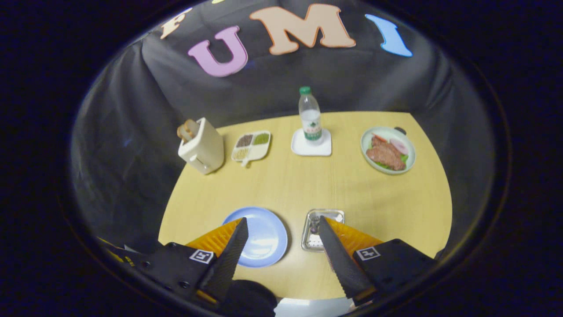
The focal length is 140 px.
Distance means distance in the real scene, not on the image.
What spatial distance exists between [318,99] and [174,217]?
886 mm

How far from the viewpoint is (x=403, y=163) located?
0.332 meters

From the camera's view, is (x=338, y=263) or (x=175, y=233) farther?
(x=175, y=233)

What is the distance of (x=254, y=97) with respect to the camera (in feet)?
2.078

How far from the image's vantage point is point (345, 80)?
47.7 centimetres

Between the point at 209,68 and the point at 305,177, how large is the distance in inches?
28.19

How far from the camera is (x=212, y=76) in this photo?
1.693 feet

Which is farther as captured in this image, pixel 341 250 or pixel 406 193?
pixel 406 193

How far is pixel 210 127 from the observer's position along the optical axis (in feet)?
1.885

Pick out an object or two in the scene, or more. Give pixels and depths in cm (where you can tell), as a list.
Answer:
- water bottle (310, 114)
- yellow table (281, 185): 43.6 cm

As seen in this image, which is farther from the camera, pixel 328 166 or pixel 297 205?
pixel 328 166

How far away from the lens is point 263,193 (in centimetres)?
43.4

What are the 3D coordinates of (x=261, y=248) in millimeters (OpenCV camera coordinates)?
(-60, 254, 318)

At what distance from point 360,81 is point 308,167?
19.31 inches

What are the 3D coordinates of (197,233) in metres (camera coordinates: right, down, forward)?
(-0.305, 0.276, 0.382)

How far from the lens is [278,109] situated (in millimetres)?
682

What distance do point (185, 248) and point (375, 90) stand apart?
77.1 centimetres

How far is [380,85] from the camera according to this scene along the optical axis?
0.440 meters
